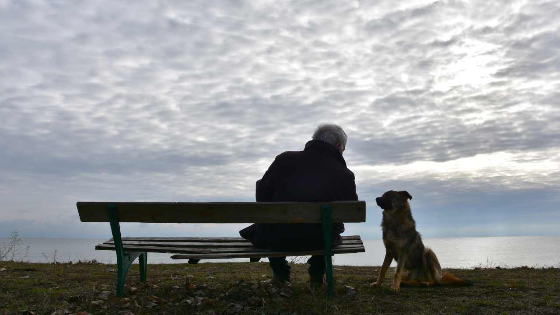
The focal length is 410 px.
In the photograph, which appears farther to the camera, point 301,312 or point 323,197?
point 323,197

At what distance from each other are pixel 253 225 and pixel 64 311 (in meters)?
2.45

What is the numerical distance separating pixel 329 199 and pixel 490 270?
5.37m

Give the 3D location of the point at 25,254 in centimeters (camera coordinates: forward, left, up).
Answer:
(1112, 689, -264)

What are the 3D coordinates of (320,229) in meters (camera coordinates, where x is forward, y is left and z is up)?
(5.03, -0.50, -0.89)

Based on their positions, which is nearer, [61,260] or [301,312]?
[301,312]

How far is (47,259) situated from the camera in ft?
34.4

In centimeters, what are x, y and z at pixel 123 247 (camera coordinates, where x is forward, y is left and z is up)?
(518, 198, -113)

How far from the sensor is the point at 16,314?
421cm

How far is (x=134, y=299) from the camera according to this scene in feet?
15.5

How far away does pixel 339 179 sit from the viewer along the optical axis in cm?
527

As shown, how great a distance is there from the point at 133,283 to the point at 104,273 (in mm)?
2680

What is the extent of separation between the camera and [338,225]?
5312 millimetres

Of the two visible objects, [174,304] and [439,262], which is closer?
[174,304]

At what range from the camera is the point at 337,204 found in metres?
4.55

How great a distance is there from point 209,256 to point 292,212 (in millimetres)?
1031

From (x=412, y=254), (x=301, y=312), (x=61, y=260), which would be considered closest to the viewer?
(x=301, y=312)

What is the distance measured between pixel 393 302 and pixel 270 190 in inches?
80.0

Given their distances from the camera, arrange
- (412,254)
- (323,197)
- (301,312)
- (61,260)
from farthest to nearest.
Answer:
(61,260) → (412,254) → (323,197) → (301,312)

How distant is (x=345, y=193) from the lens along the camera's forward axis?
5332mm

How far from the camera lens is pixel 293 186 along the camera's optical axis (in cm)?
516

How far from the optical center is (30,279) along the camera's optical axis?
6.56 m

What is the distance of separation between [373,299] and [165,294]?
253 centimetres
